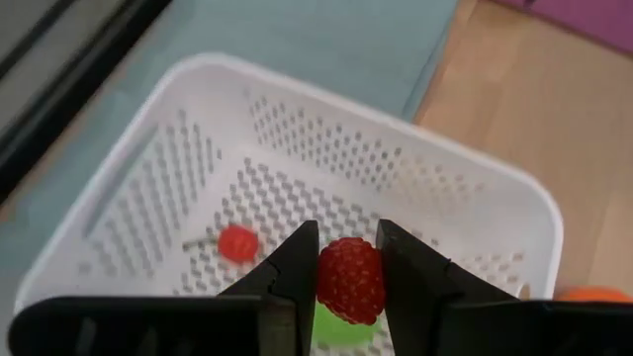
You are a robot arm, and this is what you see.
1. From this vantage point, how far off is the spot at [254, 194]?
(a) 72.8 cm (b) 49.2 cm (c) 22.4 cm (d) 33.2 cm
c
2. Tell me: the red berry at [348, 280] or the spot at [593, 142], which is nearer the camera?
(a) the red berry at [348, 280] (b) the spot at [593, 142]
a
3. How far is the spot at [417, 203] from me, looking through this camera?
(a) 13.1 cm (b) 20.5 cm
b
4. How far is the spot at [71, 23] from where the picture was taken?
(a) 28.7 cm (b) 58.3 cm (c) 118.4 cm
a
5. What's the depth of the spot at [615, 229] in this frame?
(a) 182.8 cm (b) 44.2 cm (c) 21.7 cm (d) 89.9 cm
c
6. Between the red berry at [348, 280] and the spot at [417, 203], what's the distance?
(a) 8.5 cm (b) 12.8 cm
b
